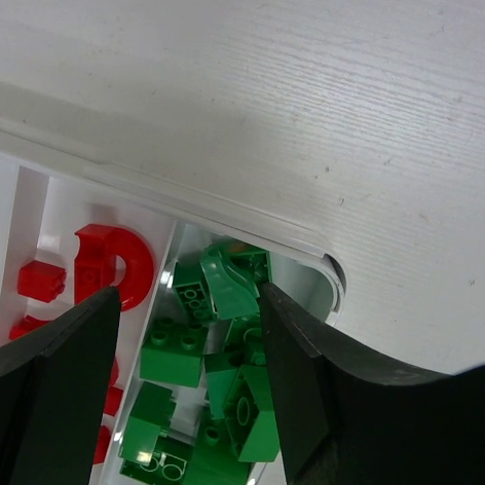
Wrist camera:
Sweeping across the image from its right edge, which of the small green lego at <248, 407> or the small red lego at <40, 278> would the gripper draw level with first?
the small green lego

Suppose the small green lego at <248, 407> stays put and the small red lego at <40, 278> is blown away from it. Would the small red lego at <40, 278> drift to the right in the photo?
no

